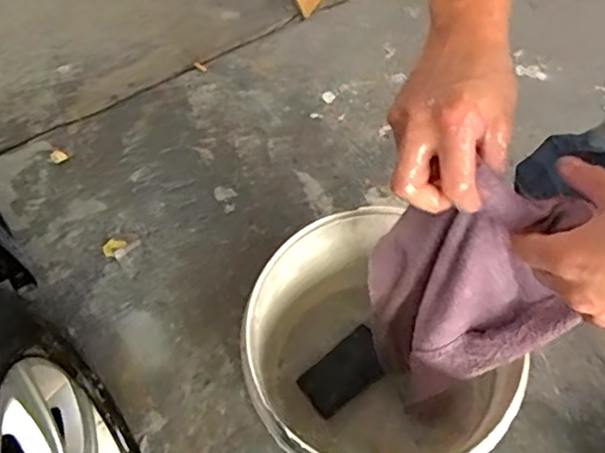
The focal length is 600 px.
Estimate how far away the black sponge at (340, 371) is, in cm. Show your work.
Endpoints: (301, 391), (372, 335)
Real size: about 12.9 cm
Size in pixels = sqrt((372 - 301)^2 + (391 - 335)^2) = 90 px
Depth = focal length * real size / size in pixels = 600 * 12.9 / 90 = 86.0 cm
